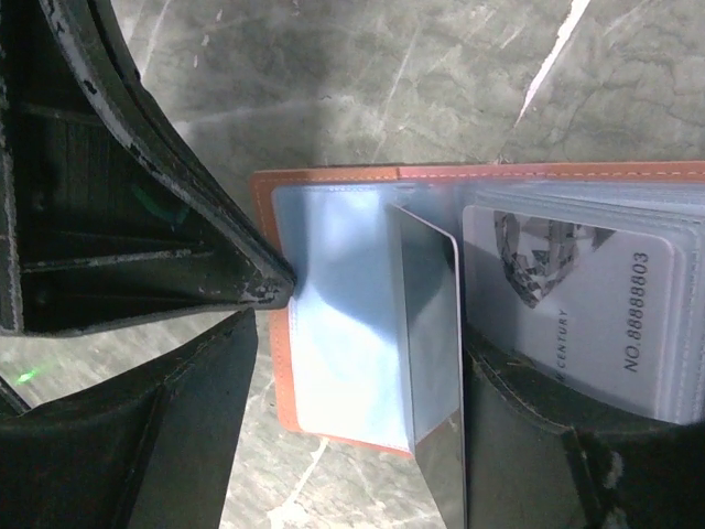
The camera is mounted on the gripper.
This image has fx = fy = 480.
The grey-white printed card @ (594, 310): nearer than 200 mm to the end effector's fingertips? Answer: yes
